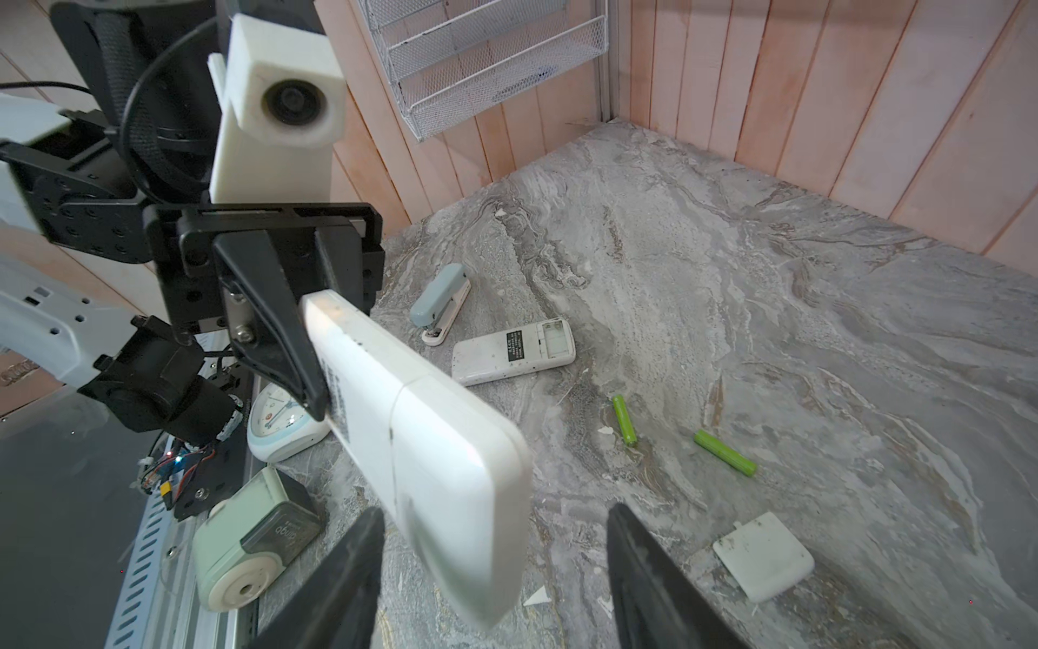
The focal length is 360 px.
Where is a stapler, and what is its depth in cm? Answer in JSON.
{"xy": [441, 303], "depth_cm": 43.7}
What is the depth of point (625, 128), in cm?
67.0
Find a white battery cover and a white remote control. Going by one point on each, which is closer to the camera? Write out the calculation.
White battery cover: pixel (764, 556), depth ~ 23.6 cm
White remote control: pixel (487, 355), depth ~ 39.2 cm
Compare the depths: 23.6 < 39.2
Closer to the camera: white battery cover
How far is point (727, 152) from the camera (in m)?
0.55
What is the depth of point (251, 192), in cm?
16.9
